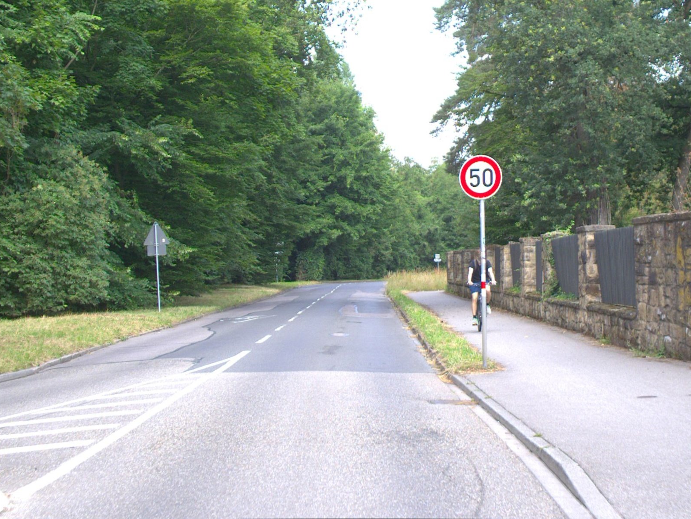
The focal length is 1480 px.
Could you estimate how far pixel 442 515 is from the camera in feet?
27.5

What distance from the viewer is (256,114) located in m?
56.5

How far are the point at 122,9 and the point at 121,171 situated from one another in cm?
580

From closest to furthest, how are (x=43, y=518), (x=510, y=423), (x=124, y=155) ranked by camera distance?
(x=43, y=518)
(x=510, y=423)
(x=124, y=155)

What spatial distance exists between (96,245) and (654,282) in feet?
77.3

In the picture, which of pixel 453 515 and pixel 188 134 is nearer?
pixel 453 515

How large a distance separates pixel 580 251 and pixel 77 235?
52.5ft

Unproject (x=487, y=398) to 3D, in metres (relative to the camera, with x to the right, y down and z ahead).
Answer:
(1.58, 1.53, 16.39)

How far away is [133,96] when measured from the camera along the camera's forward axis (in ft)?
184

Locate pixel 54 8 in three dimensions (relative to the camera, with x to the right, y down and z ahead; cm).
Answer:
(-820, -701, 4163)

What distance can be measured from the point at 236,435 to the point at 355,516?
4.19m

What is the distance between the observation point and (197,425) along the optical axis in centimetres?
1330

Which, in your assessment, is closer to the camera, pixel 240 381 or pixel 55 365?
pixel 240 381

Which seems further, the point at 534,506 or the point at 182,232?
the point at 182,232

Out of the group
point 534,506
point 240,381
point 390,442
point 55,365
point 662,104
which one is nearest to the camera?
point 534,506

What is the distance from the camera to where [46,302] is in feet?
135

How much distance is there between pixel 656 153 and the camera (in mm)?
48227

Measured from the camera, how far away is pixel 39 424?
44.8 ft

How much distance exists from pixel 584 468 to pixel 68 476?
3468mm

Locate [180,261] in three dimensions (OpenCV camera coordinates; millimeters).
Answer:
(-5836, 87, 52300)

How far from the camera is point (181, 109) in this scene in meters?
56.8

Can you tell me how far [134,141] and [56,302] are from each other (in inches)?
345

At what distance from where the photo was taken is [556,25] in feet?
151
